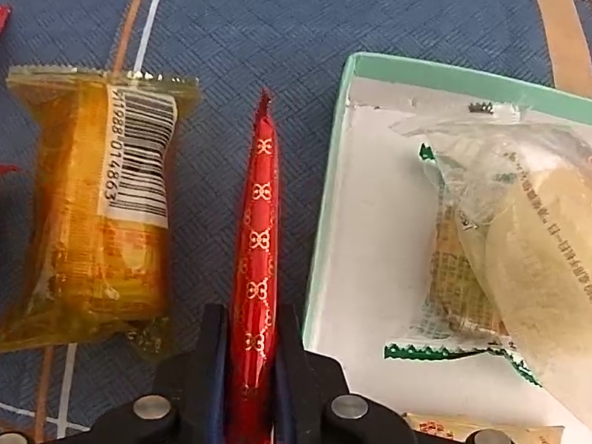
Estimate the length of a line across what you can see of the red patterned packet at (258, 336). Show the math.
True span ≈ 1.1 cm
Endpoints: (229, 333), (275, 338)
Span in the image = √((275 - 229)² + (338 - 333)²) = 46 px
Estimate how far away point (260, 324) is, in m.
0.103
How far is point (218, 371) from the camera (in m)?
0.091
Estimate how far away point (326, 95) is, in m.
0.180
